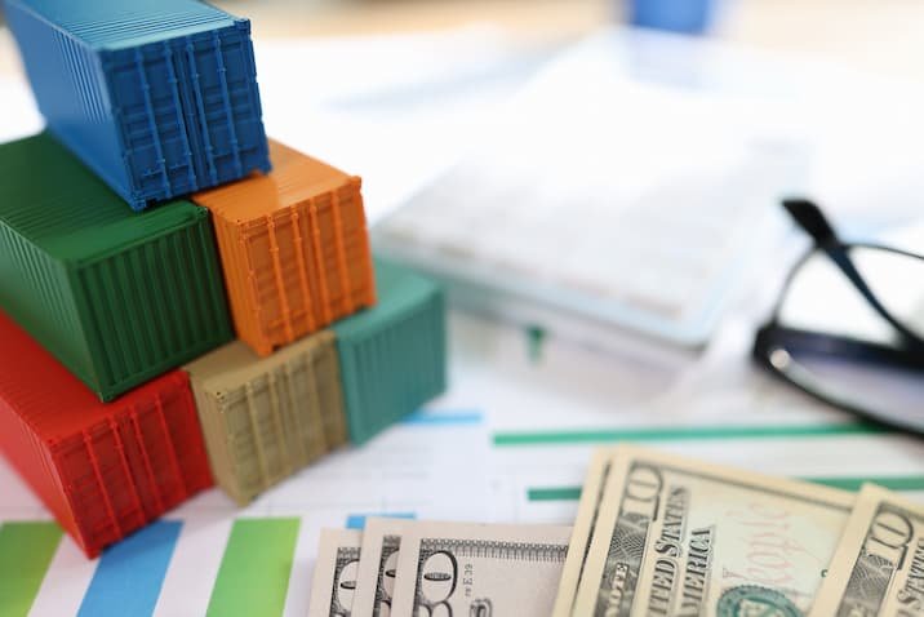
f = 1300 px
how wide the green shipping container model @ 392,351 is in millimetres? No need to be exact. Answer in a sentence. The breadth of the green shipping container model @ 392,351 is about 30 millimetres.
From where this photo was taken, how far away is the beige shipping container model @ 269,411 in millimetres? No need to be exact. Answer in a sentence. Relative to the camera, the beige shipping container model @ 269,411 sits at a depth of 313 millimetres.
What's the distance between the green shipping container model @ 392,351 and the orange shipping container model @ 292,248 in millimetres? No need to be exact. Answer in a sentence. The orange shipping container model @ 292,248 lies at a distance from the green shipping container model @ 392,351 of about 45 millimetres.
